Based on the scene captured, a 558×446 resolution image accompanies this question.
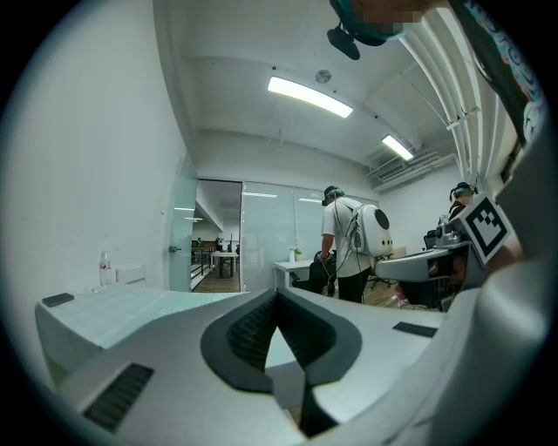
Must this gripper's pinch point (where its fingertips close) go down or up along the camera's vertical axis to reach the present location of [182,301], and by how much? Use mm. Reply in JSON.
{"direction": "down", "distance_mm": 356}

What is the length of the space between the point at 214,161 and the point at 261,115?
129.0 centimetres

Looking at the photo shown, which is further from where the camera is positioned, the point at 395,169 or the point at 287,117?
the point at 395,169

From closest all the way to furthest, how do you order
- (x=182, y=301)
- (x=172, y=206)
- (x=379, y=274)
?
1. (x=379, y=274)
2. (x=182, y=301)
3. (x=172, y=206)

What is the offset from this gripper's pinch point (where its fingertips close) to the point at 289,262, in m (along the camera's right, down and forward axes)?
(0.201, 0.651, 2.162)

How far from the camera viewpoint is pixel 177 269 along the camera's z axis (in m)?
1.479

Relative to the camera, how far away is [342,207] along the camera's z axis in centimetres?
119.1

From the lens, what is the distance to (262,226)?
8.007ft

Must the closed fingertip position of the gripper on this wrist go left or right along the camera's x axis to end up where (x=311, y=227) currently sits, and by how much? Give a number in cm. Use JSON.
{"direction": "right", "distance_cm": 71.4}

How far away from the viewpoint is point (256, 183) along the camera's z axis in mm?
2562

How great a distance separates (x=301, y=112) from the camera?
199.2 cm

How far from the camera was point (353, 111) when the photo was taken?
1.821m

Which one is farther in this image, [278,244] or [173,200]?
[278,244]

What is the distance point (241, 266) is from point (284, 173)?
2.132 meters

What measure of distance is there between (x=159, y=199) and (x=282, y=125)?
8.121 feet

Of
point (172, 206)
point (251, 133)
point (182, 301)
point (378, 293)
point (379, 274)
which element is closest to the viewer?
point (379, 274)

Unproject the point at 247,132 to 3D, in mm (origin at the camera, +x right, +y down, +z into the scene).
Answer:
(-653, -1915, 2426)

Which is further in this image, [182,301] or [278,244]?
[278,244]

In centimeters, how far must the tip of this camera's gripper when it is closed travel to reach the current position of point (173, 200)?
188.9

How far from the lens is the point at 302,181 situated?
294.2 cm

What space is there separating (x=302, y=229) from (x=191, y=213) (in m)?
2.115

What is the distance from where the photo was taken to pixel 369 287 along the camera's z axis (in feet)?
7.902

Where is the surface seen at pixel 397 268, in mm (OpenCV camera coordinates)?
(145, 56, 123)

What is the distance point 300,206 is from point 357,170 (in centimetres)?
275.7

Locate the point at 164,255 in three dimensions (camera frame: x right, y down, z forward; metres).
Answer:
(-1.287, 0.370, 1.195)

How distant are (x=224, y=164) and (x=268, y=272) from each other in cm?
227.9

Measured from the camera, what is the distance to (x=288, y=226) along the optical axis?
8.552ft
